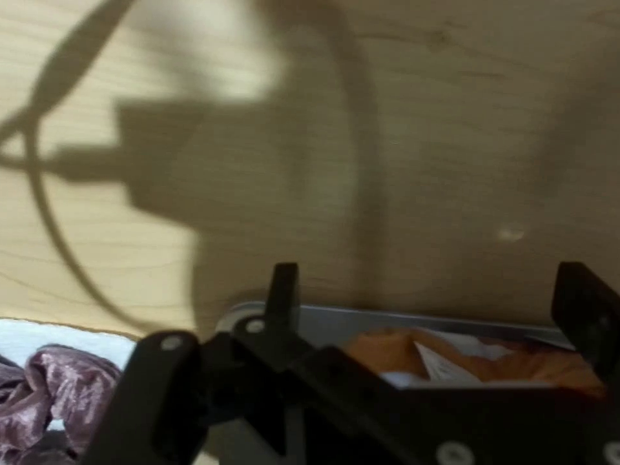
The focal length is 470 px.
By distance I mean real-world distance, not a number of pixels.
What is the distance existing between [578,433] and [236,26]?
0.476ft

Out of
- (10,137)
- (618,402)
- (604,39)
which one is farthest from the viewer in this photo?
(10,137)

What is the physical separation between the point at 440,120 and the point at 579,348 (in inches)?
3.45

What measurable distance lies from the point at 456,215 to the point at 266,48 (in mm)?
95

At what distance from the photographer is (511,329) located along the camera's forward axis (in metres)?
0.207

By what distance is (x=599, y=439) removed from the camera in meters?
0.070

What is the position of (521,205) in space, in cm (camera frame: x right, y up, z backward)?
(8.3, 1.1, -18.1)

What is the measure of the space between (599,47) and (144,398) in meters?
0.167

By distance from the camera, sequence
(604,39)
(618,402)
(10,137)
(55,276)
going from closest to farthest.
(618,402) → (604,39) → (10,137) → (55,276)

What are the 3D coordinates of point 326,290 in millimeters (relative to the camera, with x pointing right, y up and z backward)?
(7, -26, -209)

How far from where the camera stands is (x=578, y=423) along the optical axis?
3.28 inches

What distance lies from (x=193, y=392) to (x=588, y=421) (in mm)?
80

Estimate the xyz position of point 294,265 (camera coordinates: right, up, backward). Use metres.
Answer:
(-0.005, -0.010, -0.153)

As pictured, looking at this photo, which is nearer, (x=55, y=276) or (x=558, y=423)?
(x=558, y=423)

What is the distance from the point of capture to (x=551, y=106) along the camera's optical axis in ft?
0.529

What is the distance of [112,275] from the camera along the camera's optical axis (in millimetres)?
211

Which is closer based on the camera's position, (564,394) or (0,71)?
(564,394)

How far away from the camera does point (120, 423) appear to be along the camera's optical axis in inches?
3.37

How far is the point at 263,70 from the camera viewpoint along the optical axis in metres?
0.162

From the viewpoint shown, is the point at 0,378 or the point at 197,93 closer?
the point at 197,93

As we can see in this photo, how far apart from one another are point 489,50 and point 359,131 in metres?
0.051

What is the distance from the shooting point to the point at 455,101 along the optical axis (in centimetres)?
16.3

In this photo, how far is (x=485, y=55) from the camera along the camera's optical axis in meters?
0.154
